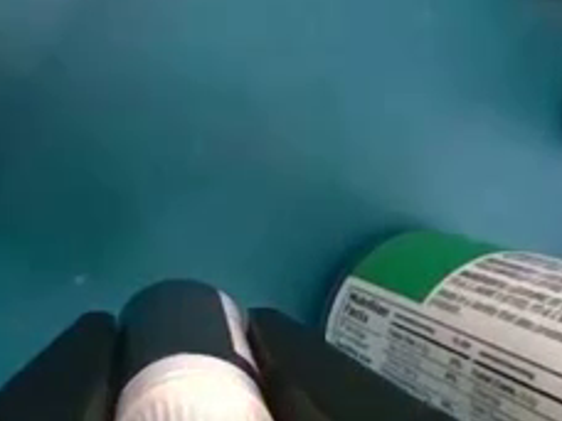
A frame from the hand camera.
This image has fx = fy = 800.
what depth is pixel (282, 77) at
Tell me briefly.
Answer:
Roughly 0.126 meters.
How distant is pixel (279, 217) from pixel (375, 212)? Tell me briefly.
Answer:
Approximately 0.016 meters.
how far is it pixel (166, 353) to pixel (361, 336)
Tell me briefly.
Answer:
Looks like 0.049 meters.
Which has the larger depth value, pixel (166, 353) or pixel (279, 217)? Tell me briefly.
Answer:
Pixel (279, 217), by depth.
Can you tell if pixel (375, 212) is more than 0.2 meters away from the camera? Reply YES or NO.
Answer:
NO
